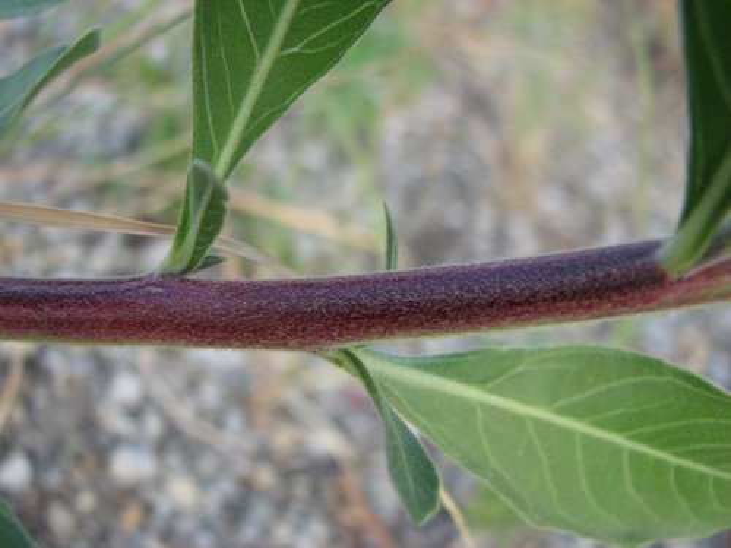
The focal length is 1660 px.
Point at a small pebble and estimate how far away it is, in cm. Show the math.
Location: (132, 465)
Edges: (110, 468), (157, 462)
Apparent size = √((157 − 110)² + (468 − 462)²) = 47 px
Actual size ≈ 1.2 cm
Distance = focal length × actual size / apparent size = 1660 × 1.2 / 47 = 42.4 cm
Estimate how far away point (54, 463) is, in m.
0.40
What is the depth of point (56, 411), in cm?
41.4
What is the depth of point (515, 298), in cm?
21.4
